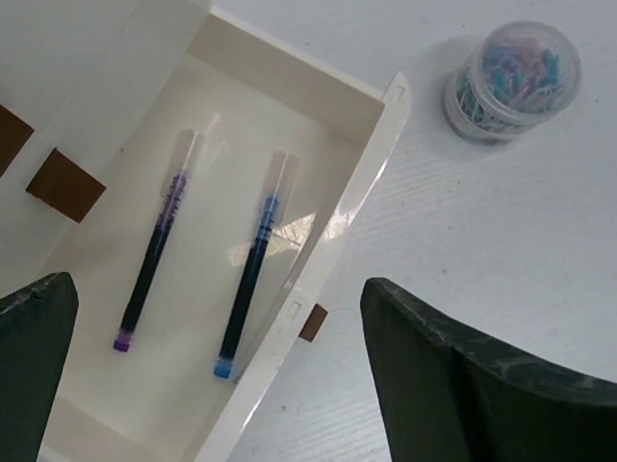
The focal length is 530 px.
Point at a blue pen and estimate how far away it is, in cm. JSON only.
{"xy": [285, 164], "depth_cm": 34.0}
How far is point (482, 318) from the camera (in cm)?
32.8
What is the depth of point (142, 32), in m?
0.22
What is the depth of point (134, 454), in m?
0.30
